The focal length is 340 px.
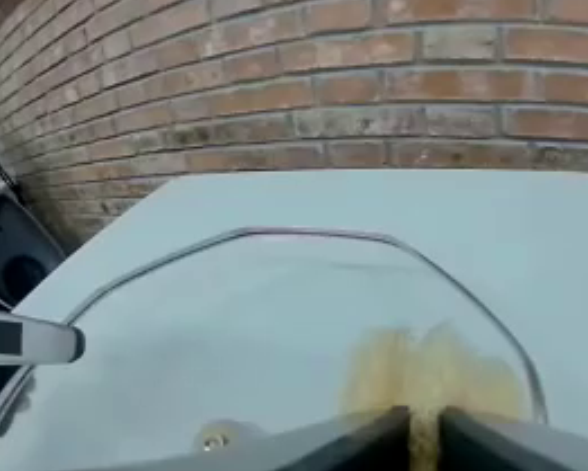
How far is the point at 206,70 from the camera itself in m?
0.69

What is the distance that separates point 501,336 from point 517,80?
0.42 m

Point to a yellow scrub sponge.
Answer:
[424, 445]

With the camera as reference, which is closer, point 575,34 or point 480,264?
point 480,264

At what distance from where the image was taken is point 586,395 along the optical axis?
0.473 feet

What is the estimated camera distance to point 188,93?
2.437 feet

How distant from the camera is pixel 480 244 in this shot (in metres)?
0.29

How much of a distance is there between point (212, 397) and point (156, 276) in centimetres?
20.2

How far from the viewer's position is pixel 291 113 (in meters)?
0.64

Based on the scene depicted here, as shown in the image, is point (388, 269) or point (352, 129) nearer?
point (388, 269)

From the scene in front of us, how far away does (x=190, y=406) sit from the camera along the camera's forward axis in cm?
25.1

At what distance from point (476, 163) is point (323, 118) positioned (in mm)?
288

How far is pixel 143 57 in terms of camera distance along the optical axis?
0.76 metres

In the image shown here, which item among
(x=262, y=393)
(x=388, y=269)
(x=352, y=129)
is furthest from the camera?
(x=352, y=129)

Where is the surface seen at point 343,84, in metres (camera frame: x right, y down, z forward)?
(0.073, -0.259, 0.561)

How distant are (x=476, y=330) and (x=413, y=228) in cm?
15.0

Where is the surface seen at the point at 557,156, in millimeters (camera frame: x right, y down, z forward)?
(415, -137, 431)

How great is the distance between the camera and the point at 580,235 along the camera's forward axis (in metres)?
0.25
